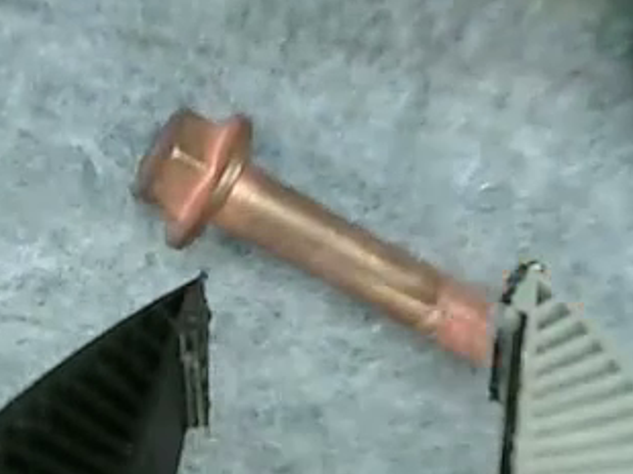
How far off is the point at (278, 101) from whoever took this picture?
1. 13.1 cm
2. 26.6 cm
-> 1.
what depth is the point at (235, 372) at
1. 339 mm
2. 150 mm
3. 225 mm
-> 2.
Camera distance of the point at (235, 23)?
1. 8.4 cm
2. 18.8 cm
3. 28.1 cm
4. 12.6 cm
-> 4.
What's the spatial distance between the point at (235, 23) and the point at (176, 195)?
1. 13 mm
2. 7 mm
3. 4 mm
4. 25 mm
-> 4.
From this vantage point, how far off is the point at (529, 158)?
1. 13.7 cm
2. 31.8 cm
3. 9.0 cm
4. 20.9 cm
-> 1.
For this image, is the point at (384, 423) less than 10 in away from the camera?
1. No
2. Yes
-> 2.
